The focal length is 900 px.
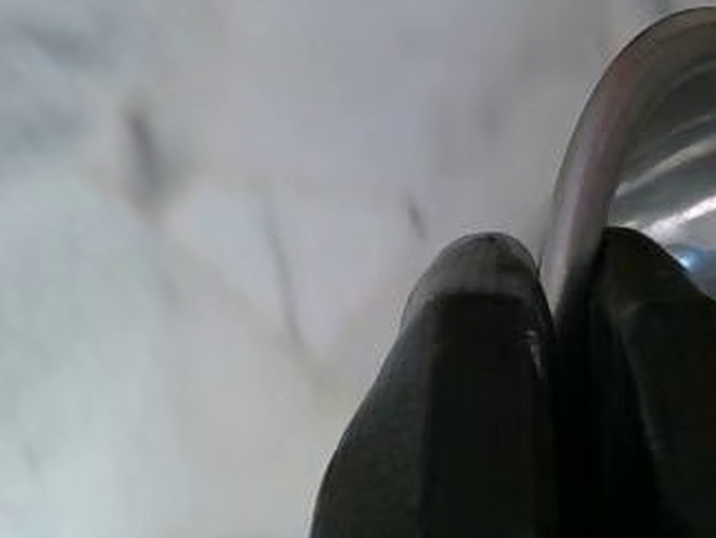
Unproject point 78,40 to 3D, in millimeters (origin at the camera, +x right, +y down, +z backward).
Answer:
(-263, -217, -871)

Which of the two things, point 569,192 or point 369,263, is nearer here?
point 569,192

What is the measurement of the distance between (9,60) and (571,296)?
2.879 ft

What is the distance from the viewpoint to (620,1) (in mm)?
898

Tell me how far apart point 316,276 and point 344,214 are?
0.206 ft

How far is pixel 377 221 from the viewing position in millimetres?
824

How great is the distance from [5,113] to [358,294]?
365mm

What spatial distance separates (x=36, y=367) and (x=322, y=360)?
238mm

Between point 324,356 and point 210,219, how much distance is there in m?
0.162

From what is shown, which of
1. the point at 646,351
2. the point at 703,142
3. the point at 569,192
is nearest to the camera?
the point at 646,351

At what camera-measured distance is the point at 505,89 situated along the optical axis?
33.91 inches

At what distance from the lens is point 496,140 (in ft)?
2.775

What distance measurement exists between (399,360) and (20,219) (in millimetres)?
823

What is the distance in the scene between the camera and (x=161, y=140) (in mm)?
847

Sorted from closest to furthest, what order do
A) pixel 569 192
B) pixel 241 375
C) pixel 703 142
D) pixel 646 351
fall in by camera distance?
pixel 646 351
pixel 569 192
pixel 703 142
pixel 241 375

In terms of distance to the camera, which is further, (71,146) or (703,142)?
(71,146)

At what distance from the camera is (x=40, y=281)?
82.3 centimetres

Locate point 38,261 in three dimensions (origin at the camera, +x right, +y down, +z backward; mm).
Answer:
(-277, -8, -827)

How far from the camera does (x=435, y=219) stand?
82.3 cm

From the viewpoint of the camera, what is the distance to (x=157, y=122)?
2.791ft

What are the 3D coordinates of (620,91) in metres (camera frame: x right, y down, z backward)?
(0.030, -0.021, -0.099)

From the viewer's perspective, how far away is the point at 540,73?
867 mm

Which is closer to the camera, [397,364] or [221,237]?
[397,364]
